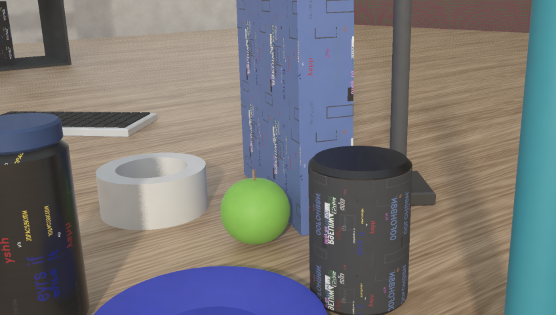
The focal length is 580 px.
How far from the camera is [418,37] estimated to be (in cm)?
262.3

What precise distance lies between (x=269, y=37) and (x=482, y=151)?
15.60 inches

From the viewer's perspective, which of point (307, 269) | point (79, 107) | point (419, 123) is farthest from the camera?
point (79, 107)

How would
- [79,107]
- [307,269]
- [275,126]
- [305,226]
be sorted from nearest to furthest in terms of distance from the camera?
[307,269] < [305,226] < [275,126] < [79,107]

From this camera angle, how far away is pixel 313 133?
53.3 centimetres

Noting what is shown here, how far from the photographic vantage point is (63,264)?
0.39 m

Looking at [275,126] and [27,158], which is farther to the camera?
[275,126]

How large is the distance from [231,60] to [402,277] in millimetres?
1640

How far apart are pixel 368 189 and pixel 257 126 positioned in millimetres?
295

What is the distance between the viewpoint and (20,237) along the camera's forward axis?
37.3 cm

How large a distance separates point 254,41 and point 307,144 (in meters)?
0.16

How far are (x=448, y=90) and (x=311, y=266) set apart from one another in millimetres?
959

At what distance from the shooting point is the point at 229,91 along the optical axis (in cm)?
136.7

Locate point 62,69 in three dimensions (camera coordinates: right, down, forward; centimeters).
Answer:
(-68.5, -27.8, 185.1)

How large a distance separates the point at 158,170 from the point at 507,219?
378 millimetres

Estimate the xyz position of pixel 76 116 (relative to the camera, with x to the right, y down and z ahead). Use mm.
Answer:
(-364, -74, 1051)

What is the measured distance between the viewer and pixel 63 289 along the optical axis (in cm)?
39.6

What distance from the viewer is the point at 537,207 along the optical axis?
0.28 metres

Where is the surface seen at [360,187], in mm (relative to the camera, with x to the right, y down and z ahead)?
(55, 20, 385)

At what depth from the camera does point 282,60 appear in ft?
1.81

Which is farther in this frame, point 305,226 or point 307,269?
point 305,226

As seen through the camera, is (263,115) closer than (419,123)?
Yes

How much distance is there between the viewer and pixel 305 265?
498 millimetres
